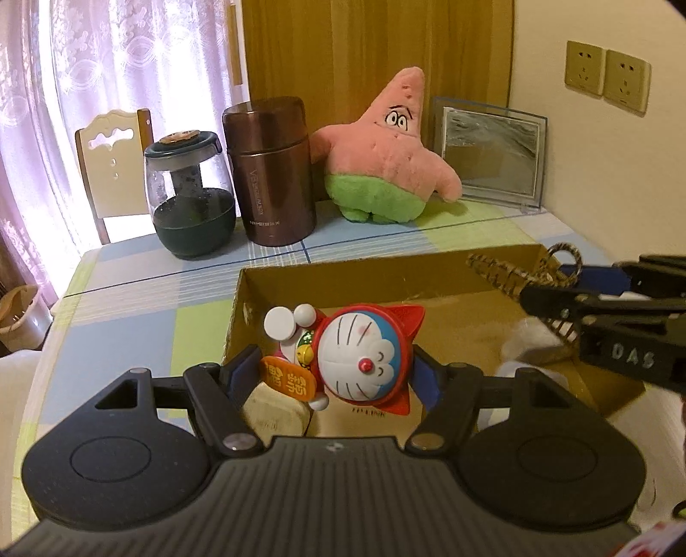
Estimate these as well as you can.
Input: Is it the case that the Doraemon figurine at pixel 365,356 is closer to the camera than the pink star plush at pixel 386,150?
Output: Yes.
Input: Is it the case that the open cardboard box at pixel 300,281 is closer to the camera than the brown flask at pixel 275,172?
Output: Yes.
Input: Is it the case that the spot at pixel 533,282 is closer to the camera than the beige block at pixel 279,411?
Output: Yes.
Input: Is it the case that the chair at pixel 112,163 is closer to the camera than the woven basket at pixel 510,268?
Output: No.
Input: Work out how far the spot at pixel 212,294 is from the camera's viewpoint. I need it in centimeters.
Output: ~36.6 cm.
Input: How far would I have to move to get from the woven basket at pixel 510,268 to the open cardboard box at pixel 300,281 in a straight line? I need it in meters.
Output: ~0.198 m.
